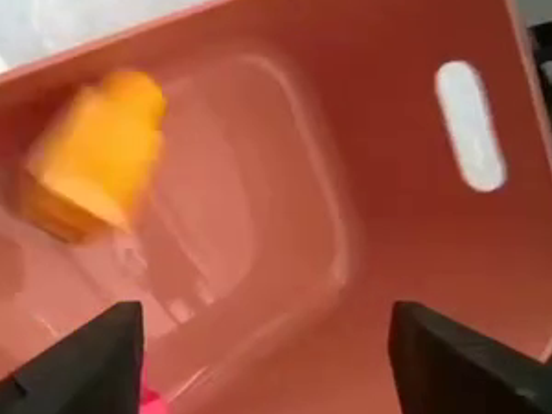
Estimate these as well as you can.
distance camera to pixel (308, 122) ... 335 millimeters
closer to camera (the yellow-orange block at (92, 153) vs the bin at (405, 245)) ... the yellow-orange block
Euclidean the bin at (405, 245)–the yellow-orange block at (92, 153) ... 178 millimeters
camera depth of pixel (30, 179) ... 233 millimeters
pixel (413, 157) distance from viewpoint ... 310 millimeters
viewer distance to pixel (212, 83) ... 303 millimeters
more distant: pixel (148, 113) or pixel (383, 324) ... pixel (383, 324)
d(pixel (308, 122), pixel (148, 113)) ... 113 millimeters
